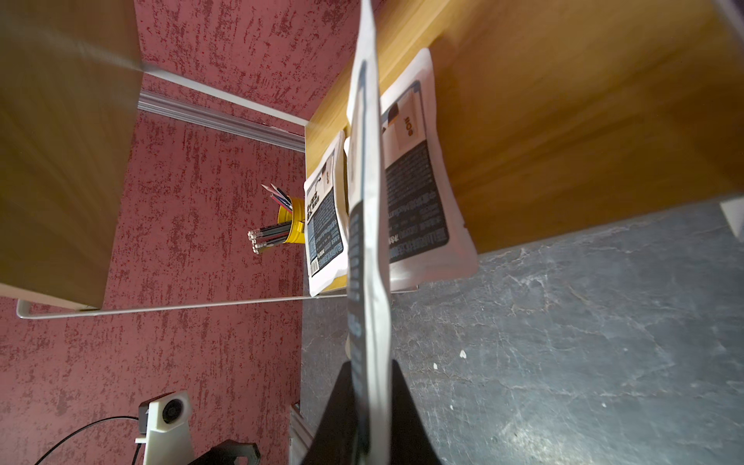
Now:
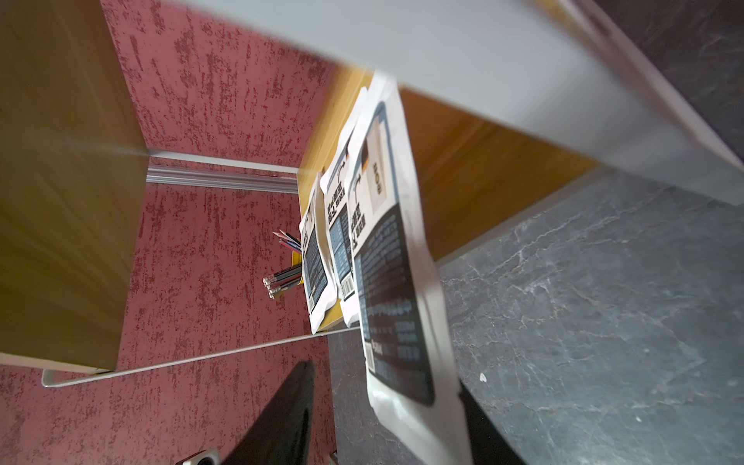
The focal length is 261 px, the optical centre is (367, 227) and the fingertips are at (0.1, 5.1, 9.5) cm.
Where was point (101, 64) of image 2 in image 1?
out of view
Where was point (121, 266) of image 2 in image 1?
[113, 195]
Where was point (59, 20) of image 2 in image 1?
out of view
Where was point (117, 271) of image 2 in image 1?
[109, 201]
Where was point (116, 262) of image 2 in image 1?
[109, 190]
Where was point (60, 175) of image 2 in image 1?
[69, 78]
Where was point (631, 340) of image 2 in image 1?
[613, 339]
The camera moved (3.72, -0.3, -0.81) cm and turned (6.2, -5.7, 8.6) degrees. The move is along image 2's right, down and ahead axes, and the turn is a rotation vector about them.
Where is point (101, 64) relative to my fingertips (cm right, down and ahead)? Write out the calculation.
Match in image 1: out of view, so can't triangulate
Depth ≈ 16.9 cm
Right of the camera ≈ -17.3 cm
Down from the camera ≈ -9.9 cm
From the fingertips = (right, down, depth) − fingertips = (-17.3, -9.9, 16.9) − (0.1, 5.1, 9.5) = (-17.4, -15.0, 7.4) cm
Between the fingers? no
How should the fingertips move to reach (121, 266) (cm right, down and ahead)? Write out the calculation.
Match in image 1: (113, 195)
Lens distortion: small
Corrected for the turn = (113, 195) rotated by (-6.2, 5.7, -8.6) degrees = (159, 258)
Disparity in x = 159 − 121 = 38 px
Pixels from centre = 159 − 367 = -208 px
Depth = (focal length × move right − pixels from centre × move ahead) / disparity = (261 × 3.72 − (-208) × (-0.81)) / 38 = (970.92 − 168.48) / 38 = 802.44 / 38 = 21.1 cm
Right of the camera ≈ -19.9 cm
Down from the camera ≈ 2.9 cm
From the fingertips = (right, down, depth) − fingertips = (-19.9, 2.9, 21.1) − (0.1, 5.1, 9.5) = (-20.0, -2.2, 11.6) cm
Between the fingers? no
